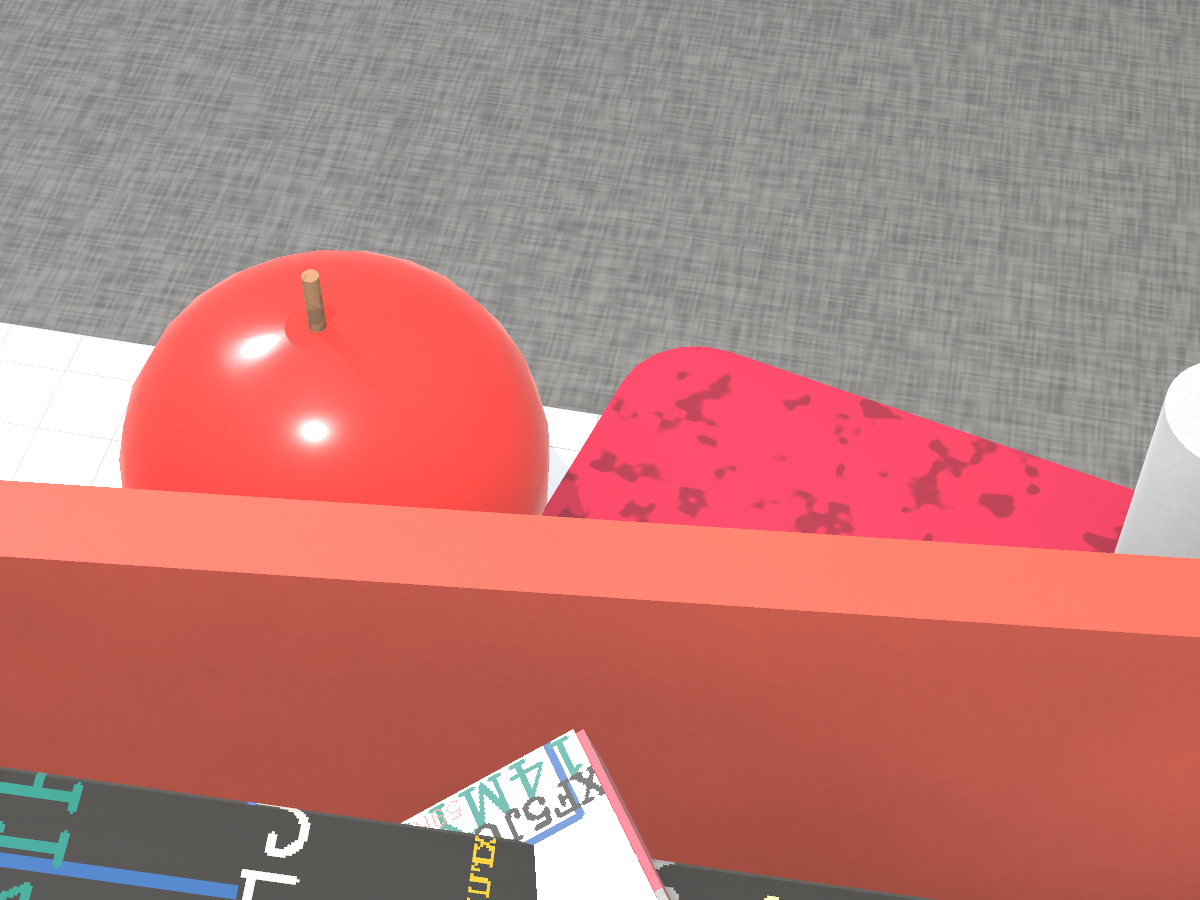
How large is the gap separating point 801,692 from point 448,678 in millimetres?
45

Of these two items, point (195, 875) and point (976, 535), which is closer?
point (195, 875)

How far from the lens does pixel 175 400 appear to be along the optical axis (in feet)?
0.95

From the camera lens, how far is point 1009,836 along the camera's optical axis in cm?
27.9

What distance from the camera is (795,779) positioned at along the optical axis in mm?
272

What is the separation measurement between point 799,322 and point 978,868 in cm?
130.0

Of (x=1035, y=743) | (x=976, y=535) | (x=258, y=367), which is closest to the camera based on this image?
(x=1035, y=743)

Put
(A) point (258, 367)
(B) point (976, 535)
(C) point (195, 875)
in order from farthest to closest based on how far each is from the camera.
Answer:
(B) point (976, 535) → (A) point (258, 367) → (C) point (195, 875)

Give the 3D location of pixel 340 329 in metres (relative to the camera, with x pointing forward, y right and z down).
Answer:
(0.291, -0.037, -0.017)

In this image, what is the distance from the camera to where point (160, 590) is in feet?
0.82

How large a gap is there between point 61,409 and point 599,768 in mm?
167

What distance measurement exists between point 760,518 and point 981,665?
100 mm

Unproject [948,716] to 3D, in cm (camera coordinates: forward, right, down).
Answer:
(25.7, 4.4, 3.4)

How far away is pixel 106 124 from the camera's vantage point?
171.6 cm

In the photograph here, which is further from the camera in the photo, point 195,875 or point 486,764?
point 486,764

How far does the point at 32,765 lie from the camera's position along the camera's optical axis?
286 mm

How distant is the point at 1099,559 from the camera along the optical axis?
9.73 inches

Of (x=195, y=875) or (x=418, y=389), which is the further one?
(x=418, y=389)

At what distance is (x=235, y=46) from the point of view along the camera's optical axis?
1.78m

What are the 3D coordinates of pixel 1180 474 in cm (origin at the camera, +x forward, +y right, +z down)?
(30.3, 8.6, 0.4)

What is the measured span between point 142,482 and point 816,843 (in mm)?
109

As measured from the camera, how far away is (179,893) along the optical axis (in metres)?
0.22

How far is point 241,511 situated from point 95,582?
2.0cm
